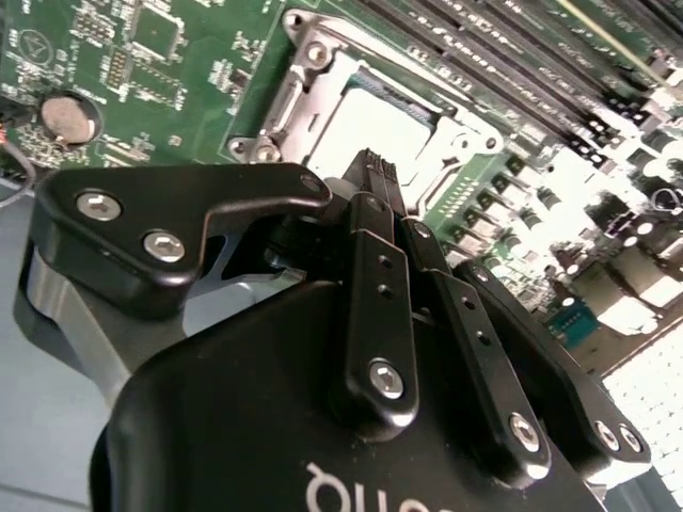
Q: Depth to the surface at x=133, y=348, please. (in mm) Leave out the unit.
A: 69
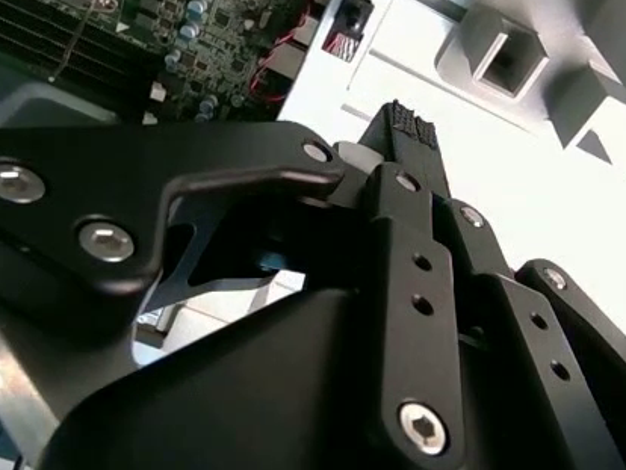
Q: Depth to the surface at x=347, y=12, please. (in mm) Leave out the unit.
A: 177
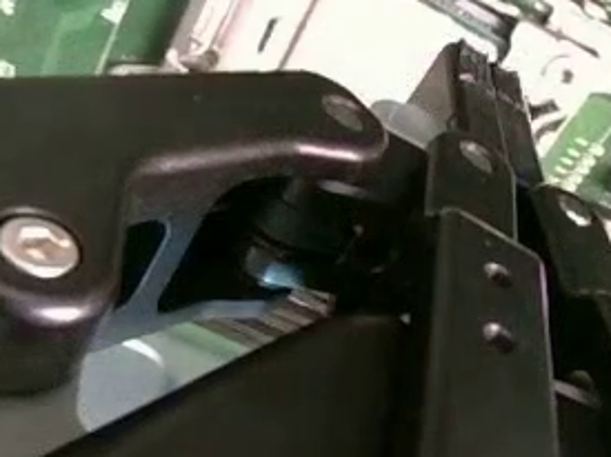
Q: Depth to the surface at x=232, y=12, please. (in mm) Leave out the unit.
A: 187
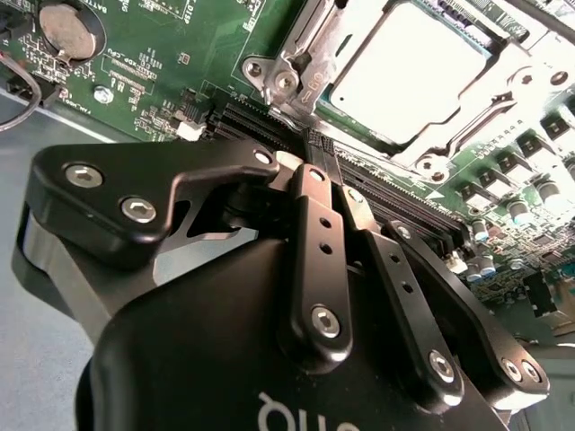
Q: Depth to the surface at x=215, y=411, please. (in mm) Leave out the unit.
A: 52
